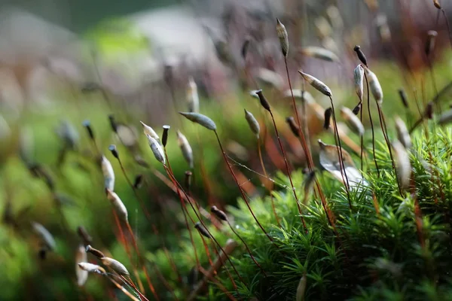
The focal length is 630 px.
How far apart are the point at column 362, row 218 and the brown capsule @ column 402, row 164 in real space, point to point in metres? 0.012
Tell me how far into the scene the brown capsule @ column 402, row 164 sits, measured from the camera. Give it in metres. 0.075
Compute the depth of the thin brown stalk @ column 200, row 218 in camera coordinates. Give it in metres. 0.085
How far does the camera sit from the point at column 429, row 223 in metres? 0.077
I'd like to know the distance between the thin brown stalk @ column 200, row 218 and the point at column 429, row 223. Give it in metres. 0.029
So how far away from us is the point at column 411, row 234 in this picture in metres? 0.079
